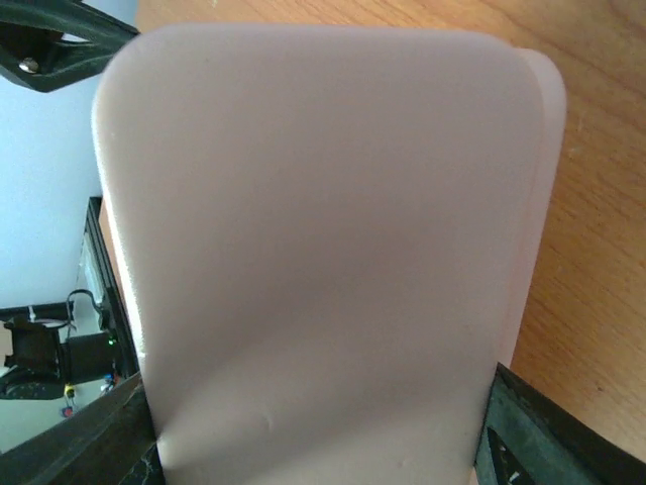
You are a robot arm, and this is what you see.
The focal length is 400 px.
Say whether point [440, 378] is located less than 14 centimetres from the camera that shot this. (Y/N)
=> Y.
